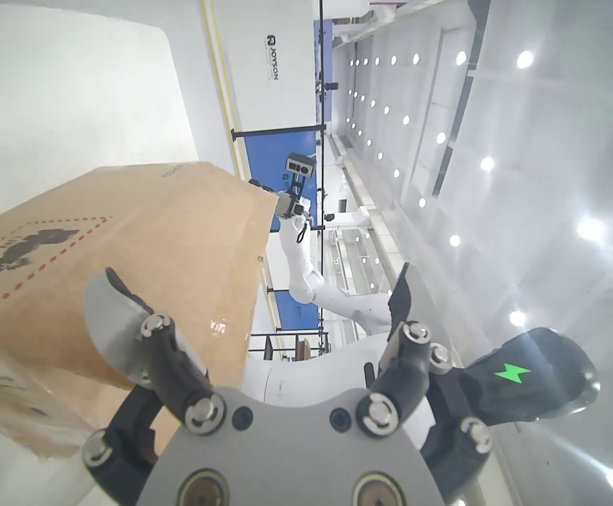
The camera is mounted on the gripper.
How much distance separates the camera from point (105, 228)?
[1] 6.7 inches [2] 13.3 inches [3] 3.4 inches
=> 1
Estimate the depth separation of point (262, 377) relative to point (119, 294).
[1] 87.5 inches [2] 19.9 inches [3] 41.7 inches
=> 2
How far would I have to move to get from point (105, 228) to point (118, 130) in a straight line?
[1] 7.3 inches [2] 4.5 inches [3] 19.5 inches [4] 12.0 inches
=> 4
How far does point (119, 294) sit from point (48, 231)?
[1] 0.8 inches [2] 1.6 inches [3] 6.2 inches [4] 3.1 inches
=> 3
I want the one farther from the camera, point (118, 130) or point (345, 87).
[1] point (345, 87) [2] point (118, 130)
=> 1
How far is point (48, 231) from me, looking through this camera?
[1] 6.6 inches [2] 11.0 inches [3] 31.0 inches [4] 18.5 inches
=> 1
